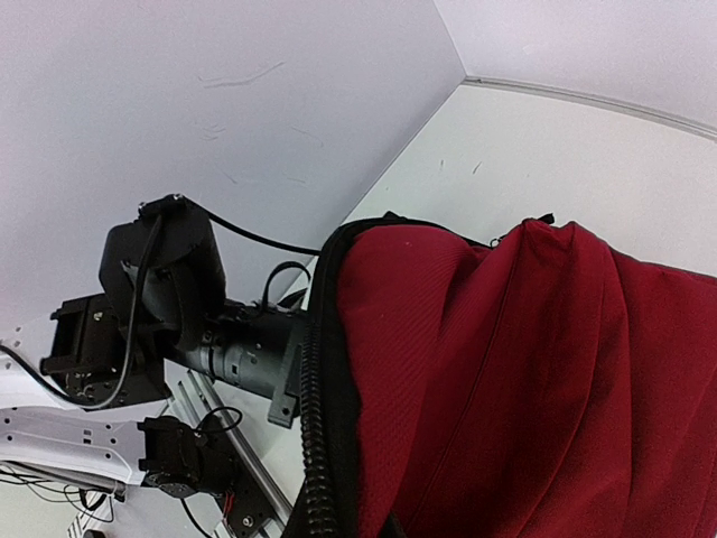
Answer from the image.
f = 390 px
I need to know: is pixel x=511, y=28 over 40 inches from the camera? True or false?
false
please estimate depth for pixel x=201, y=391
about 580 millimeters
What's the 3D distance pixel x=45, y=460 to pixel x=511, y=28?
about 870 millimeters
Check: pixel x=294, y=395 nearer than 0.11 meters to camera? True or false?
false
